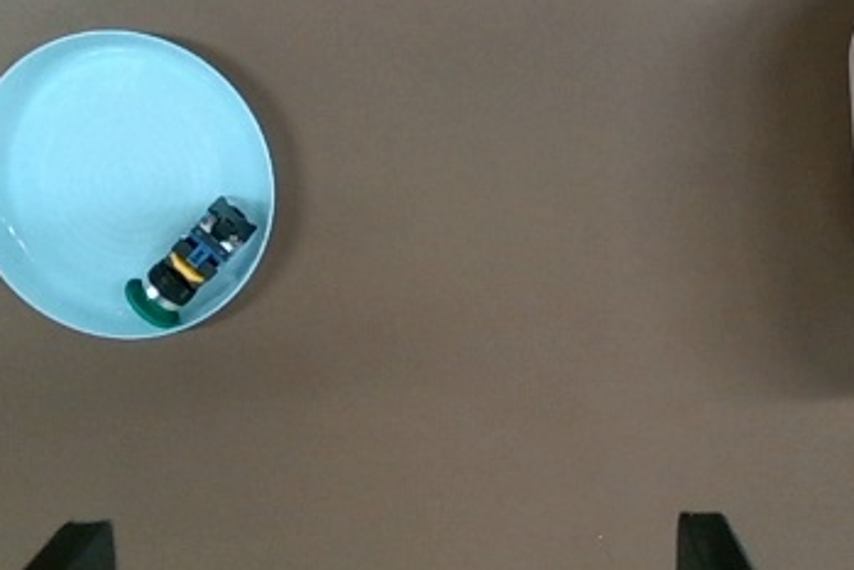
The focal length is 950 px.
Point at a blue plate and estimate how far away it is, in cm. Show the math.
Location: (103, 140)
Opposite edges: (119, 33), (119, 338)
Apparent size = 338 − 33 = 305 px
True size ≈ 18.3 cm
Distance from the camera = focal length × true size ÷ apparent size = 950 × 18.3 ÷ 305 = 57.0 cm
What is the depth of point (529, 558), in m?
0.606
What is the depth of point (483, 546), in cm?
60.5
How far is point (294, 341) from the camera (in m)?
0.586
